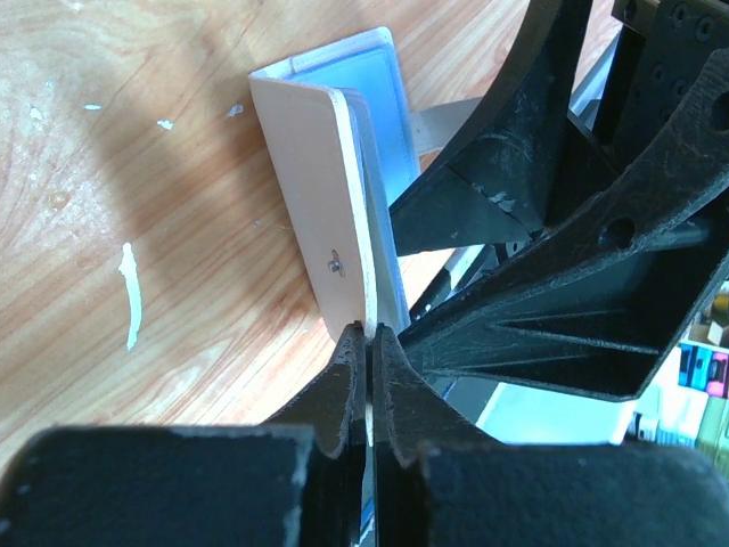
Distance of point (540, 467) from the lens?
0.033 meters.

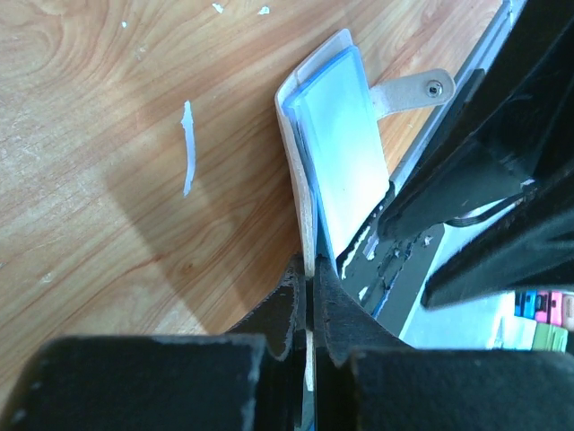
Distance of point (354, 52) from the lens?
0.206 meters.

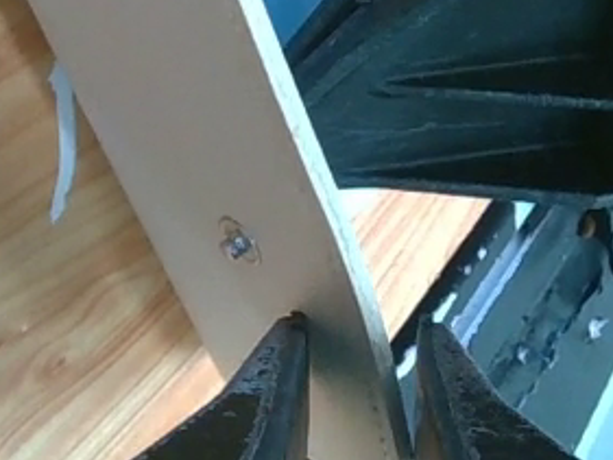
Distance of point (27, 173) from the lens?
0.174 meters.

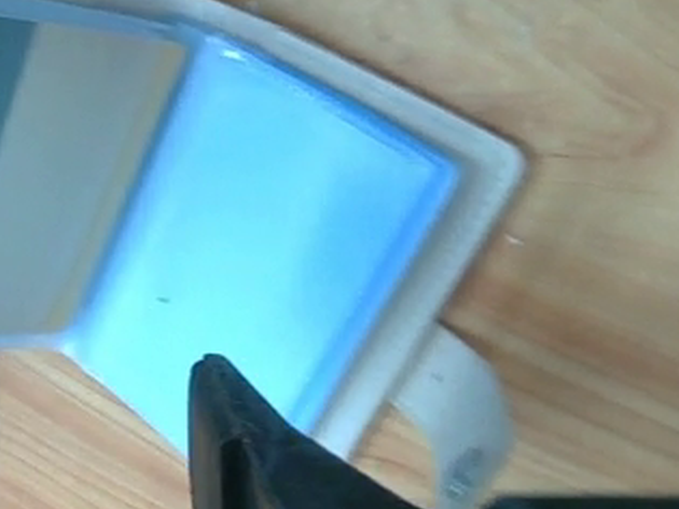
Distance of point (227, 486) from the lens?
0.093 meters.

